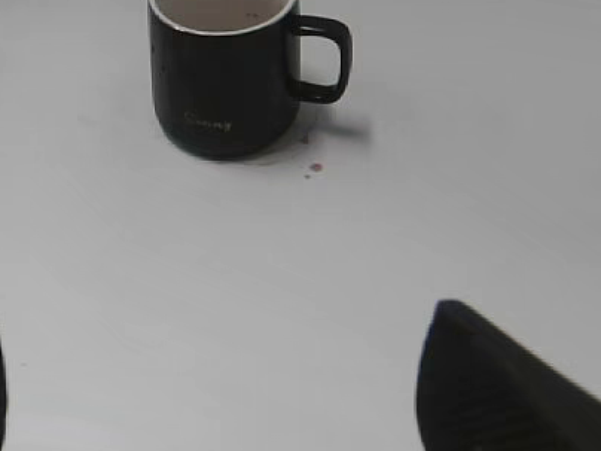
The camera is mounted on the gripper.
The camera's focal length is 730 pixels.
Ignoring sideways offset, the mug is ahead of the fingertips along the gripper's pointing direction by 28.5 cm.
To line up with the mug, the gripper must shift right.
